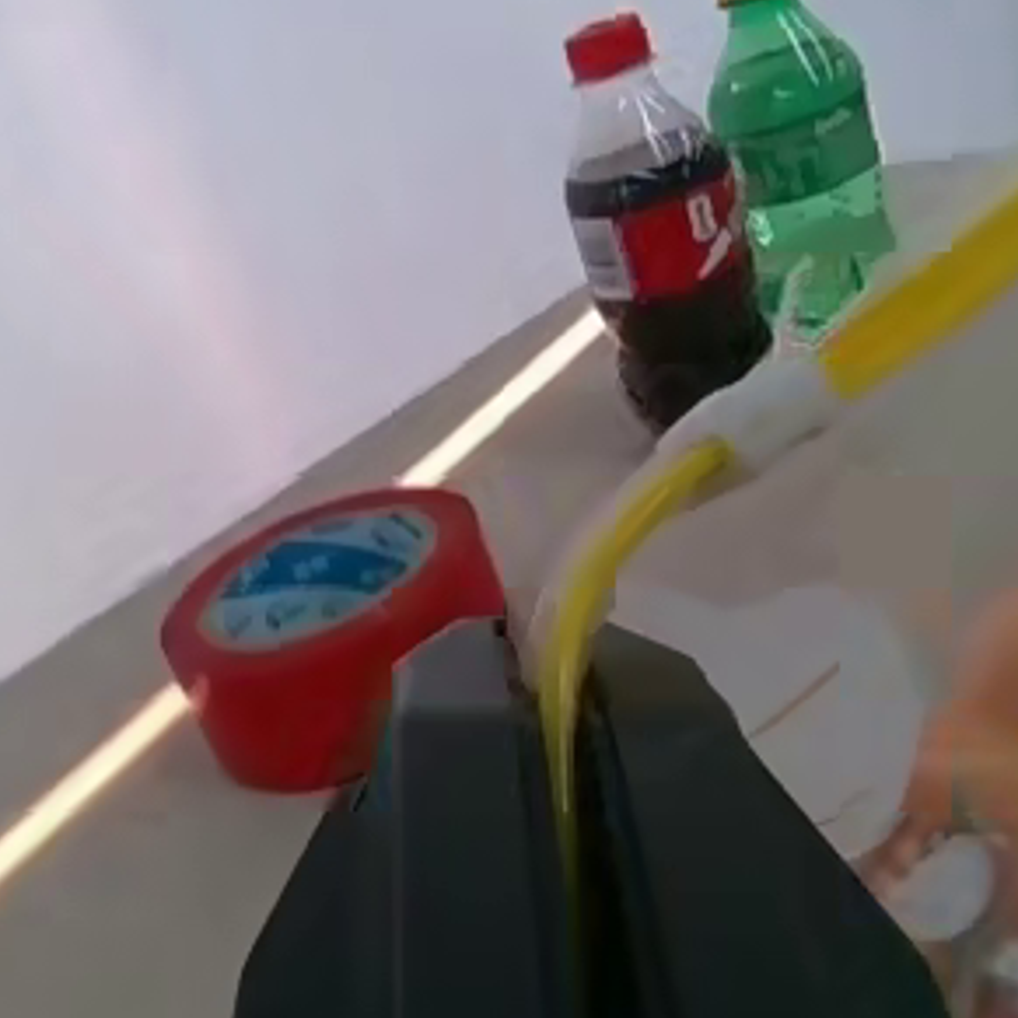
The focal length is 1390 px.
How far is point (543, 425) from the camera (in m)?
0.596
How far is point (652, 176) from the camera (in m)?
0.466
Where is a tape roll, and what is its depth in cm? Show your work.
Location: (288, 638)
Edges: (196, 709), (491, 562)
Size in the image = √((491 - 196)² + (709 - 562)²) = 330 px
True size ≈ 10.0 cm
Distance = focal length · true size / size in the image = 1390 · 10.0 / 330 = 42.1 cm
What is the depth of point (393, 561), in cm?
43.2
